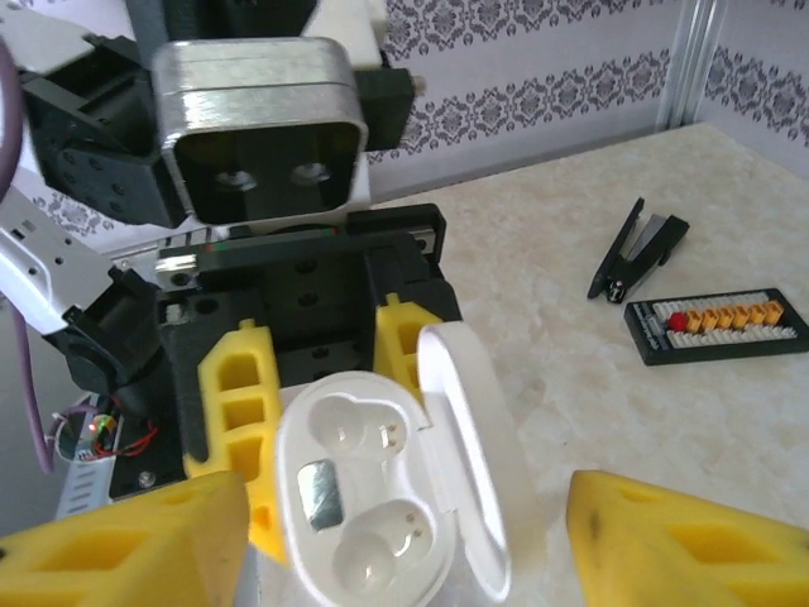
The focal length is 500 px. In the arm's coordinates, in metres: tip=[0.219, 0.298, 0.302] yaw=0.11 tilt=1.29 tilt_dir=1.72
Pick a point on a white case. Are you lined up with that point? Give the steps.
White case: at (386, 477)
Where the gripper would land if it went straight down: (424, 558)
Error right in the image ≈ -0.008 m
Error up in the image ≈ 0.017 m
Image right, in the arm's axes = (cos(yaw), sin(yaw)) = (cos(0.11), sin(0.11)) = (0.994, 0.110)
Image up, in the arm's axes = (-sin(yaw), cos(yaw)) = (-0.110, 0.994)
Move = error right × image right + error up × image up = -0.008 × (0.994, 0.110) + 0.017 × (-0.110, 0.994) = (-0.010, 0.016) m
New position = tip + move = (0.219, 0.298) + (-0.010, 0.016) = (0.209, 0.314) m
Distance to move = √((-0.010)² + 0.016²) = 0.019 m
Lined up (within 0.02 m)? 0.019 < 0.02, so yes
